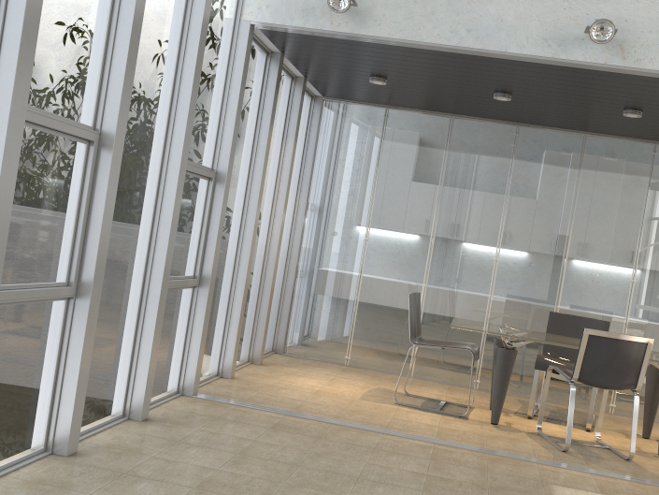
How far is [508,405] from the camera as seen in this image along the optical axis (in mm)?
7622

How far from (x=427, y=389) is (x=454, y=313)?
0.93 metres

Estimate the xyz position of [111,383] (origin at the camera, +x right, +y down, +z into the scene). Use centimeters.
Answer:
(-126, 78, 482)

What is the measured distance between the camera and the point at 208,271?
233 inches

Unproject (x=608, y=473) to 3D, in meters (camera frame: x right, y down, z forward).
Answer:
(1.86, 1.51, 5.47)

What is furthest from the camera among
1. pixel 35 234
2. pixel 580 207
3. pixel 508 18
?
pixel 580 207

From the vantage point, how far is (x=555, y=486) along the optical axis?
4985 millimetres

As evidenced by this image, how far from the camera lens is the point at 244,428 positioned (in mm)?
5264

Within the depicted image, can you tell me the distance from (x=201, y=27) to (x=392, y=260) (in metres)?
4.00

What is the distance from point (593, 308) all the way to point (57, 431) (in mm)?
5593

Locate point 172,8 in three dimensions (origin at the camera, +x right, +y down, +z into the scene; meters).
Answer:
(-0.91, -1.38, 4.84)

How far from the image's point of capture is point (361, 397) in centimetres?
692

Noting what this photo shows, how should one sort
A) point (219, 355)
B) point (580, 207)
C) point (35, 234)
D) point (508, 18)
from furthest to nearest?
point (580, 207)
point (219, 355)
point (508, 18)
point (35, 234)

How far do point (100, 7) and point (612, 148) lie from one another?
5635 millimetres

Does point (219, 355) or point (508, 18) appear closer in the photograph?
point (508, 18)

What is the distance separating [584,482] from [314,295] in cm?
398

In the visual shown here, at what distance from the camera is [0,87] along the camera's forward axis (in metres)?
3.23

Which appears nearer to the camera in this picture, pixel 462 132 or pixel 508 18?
pixel 508 18

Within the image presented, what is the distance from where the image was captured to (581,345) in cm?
594

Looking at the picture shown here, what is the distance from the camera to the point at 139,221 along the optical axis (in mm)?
4851

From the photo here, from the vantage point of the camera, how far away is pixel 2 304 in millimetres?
3573

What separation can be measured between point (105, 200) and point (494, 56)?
9.63 ft

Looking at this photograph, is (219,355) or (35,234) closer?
(35,234)
